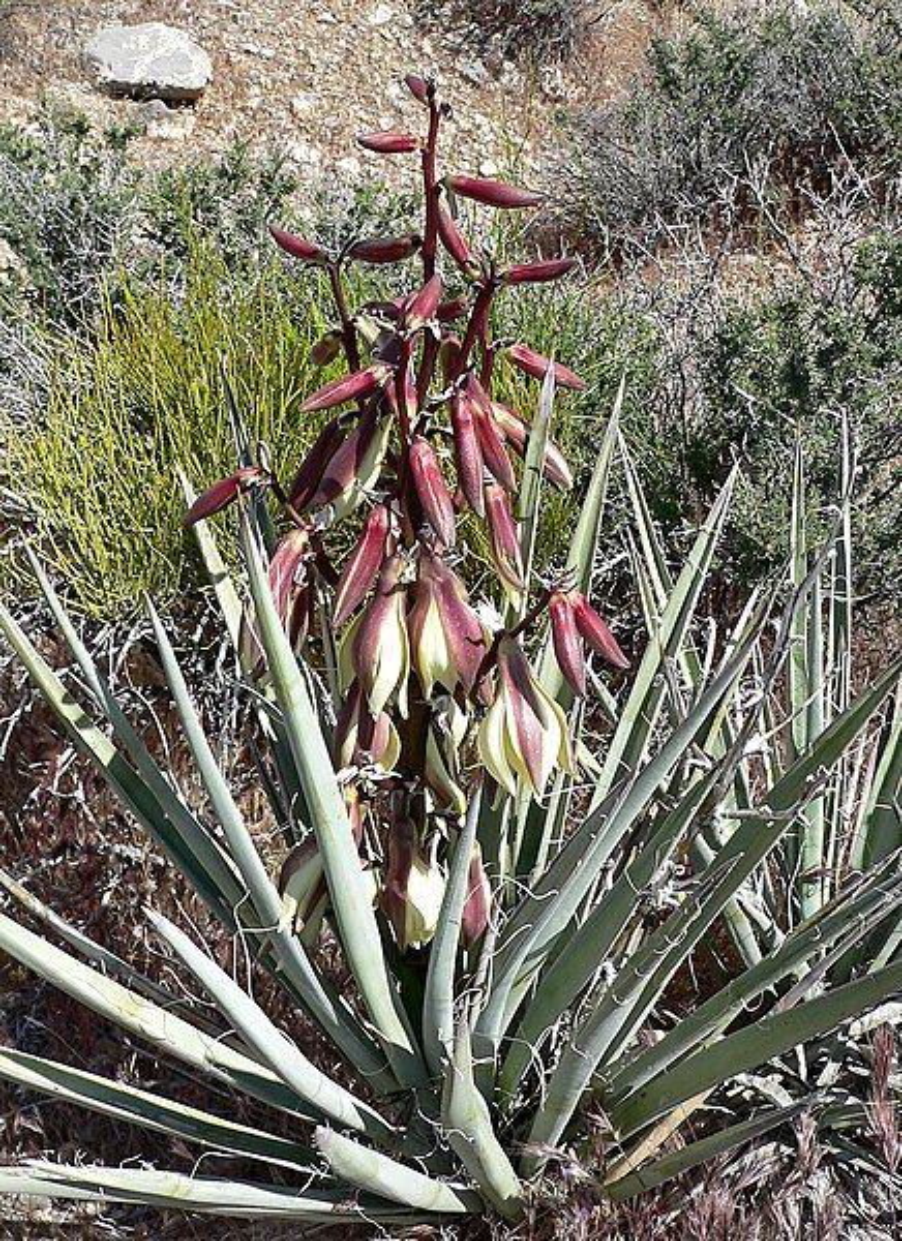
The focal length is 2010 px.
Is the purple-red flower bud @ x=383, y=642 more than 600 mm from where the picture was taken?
yes
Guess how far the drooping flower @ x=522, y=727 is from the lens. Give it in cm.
92.9
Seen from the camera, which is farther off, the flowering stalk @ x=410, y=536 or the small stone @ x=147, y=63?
small stone
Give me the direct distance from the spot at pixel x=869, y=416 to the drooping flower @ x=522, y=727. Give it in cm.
88.1
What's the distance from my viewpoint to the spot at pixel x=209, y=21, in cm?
385.8
